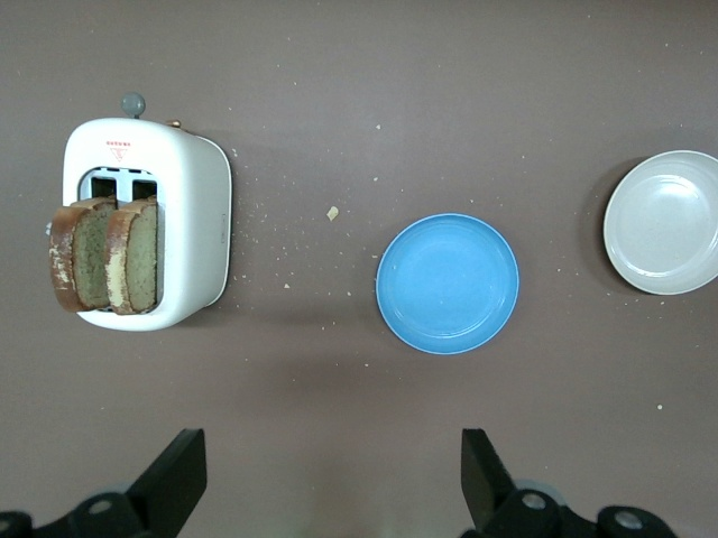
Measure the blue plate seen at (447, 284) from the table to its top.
I'd say 16 mm.
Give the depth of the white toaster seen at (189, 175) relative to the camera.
About 440 mm from the camera.
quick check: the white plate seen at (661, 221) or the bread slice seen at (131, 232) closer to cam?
Pretty sure it's the bread slice.
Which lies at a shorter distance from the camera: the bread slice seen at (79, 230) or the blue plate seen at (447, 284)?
It's the bread slice.
